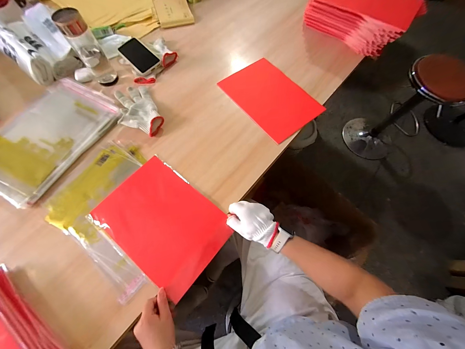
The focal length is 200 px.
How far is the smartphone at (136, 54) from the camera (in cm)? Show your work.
Edges: (125, 42), (152, 70)
Physical span across the view ≈ 13.5 cm
Span in pixels = √((152 - 125)² + (70 - 42)²) = 39 px
Depth = focal length · physical span / span in pixels = 200 · 13.5 / 39 = 69.2 cm
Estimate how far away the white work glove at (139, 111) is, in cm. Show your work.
Edges: (144, 86), (144, 132)
Physical span across the view ≈ 13.5 cm
Span in pixels = 132 - 86 = 46 px
Depth = focal length · physical span / span in pixels = 200 · 13.5 / 46 = 58.7 cm
